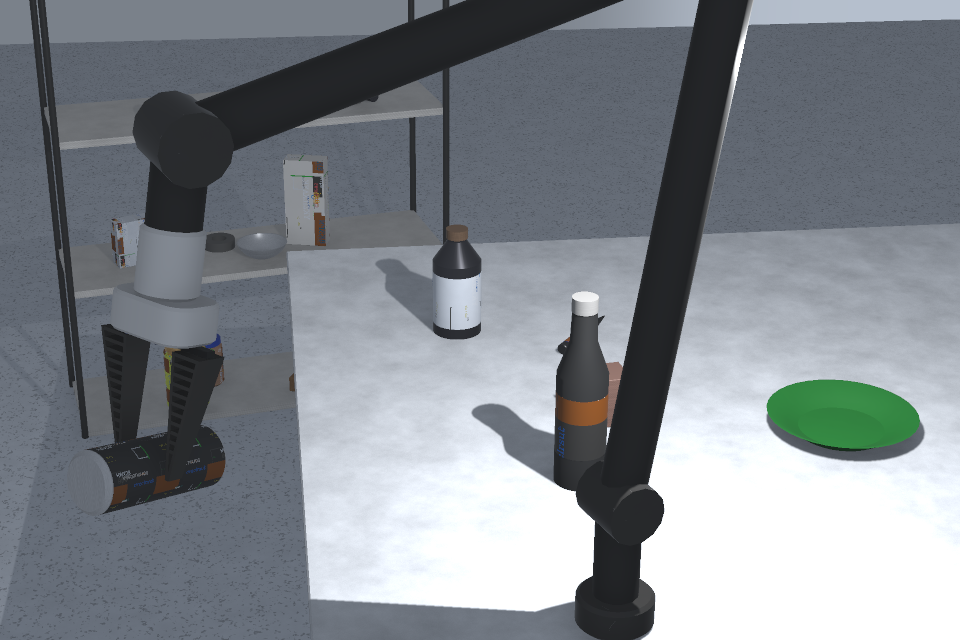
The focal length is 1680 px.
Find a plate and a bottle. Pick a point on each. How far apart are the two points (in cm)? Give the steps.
Plate: at (843, 414), depth ≈ 210.7 cm
Bottle: at (580, 396), depth ≈ 188.5 cm
Gap across the image ≈ 34.4 cm
Depth gap = 210.7 - 188.5 = 22.2 cm
Straight-line distance = √(gap across the image² + depth gap²) = √(34.4² + 22.2²) = 40.9 cm
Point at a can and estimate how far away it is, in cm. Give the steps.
Position in the image: (140, 472)
Opposite edges: (68, 488), (224, 449)
Size in the image = √((224 - 68)² + (488 - 449)²) = 161 px
Physical size ≈ 13.8 cm
Depth = focal length · physical size / size in the image = 1680 · 13.8 / 161 = 144.0 cm
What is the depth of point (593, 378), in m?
1.88
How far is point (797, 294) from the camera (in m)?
2.46
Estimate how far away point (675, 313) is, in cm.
155.5
